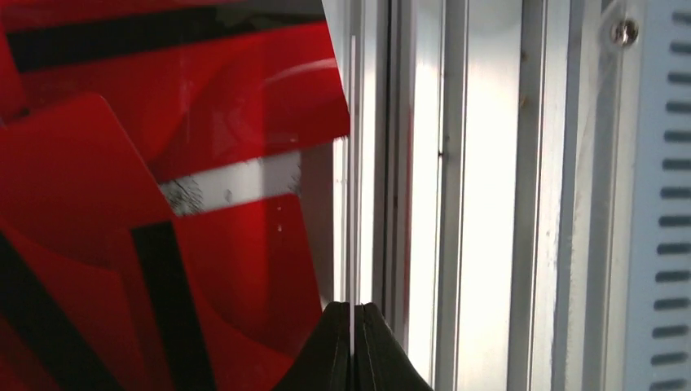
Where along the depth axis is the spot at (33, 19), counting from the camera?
approx. 9.2cm
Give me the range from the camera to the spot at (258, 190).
approx. 10.7cm
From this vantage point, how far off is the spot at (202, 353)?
approx. 10.4cm
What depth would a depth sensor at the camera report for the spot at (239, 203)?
approx. 10.6cm
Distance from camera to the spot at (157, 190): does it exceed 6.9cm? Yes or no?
yes
